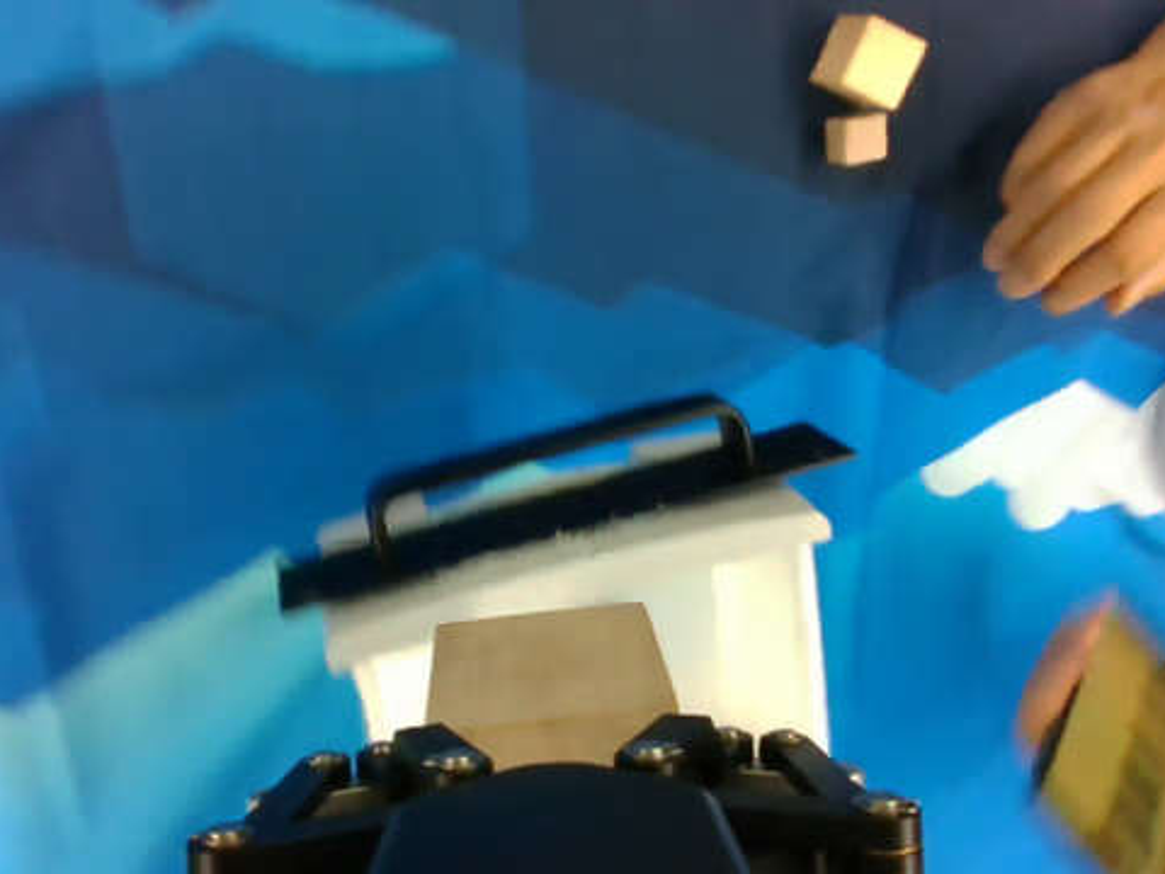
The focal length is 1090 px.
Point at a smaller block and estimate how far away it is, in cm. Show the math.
Pixel: (872, 57)
Edges: (828, 41), (912, 80)
Apparent span = √((912 - 828)² + (80 - 41)²) = 93 px
Actual span ≈ 4.1 cm
Distance = focal length × actual span / apparent span = 1090 × 4.1 / 93 = 48.1 cm
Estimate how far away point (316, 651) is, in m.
0.545
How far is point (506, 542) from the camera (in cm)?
36.1
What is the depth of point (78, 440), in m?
0.480
